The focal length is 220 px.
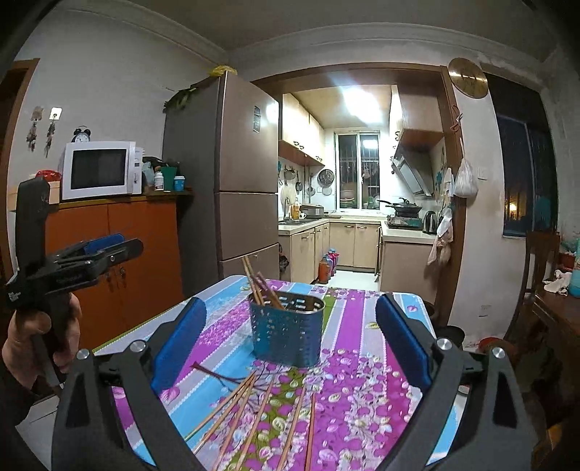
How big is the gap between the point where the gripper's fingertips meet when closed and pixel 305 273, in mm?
2292

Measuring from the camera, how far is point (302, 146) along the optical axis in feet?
8.218

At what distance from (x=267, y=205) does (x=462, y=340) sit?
1621 millimetres

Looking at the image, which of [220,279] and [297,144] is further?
[297,144]

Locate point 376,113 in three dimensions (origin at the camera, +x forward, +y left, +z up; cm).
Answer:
(259.4, -119.7, 177.8)

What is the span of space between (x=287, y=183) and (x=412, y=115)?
2013 millimetres

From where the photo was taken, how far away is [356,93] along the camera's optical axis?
210.6cm

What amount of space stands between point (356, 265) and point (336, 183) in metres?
1.435

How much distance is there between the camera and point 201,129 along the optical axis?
1050mm

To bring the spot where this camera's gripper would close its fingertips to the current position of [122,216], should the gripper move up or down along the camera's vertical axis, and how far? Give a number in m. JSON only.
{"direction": "up", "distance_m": 0.140}

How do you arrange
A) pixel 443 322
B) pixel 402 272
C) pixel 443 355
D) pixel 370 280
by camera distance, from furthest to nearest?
1. pixel 370 280
2. pixel 402 272
3. pixel 443 322
4. pixel 443 355

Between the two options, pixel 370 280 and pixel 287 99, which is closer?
pixel 287 99

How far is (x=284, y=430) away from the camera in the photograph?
9.63 inches

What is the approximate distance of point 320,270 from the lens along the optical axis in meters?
2.864

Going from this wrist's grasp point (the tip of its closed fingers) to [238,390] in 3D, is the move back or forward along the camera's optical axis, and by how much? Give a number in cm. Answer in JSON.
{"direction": "forward", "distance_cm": 19.6}

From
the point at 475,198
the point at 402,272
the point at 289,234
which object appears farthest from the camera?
the point at 289,234

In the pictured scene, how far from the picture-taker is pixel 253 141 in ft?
3.981

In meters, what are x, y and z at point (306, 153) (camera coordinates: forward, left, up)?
(2.680, -0.194, 1.098)

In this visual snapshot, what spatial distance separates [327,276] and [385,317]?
286.7 cm

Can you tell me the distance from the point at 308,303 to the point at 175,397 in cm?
32.7

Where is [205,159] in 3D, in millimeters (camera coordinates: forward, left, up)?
(1057, 450, 424)

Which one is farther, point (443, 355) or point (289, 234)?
point (289, 234)

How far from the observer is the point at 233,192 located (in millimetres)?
1119

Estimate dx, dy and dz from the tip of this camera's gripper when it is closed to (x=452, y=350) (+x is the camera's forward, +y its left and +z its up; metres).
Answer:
(-0.065, -0.065, -0.008)

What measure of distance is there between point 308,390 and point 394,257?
1.523 meters

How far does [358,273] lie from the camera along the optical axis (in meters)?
3.218

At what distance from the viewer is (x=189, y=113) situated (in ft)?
3.577
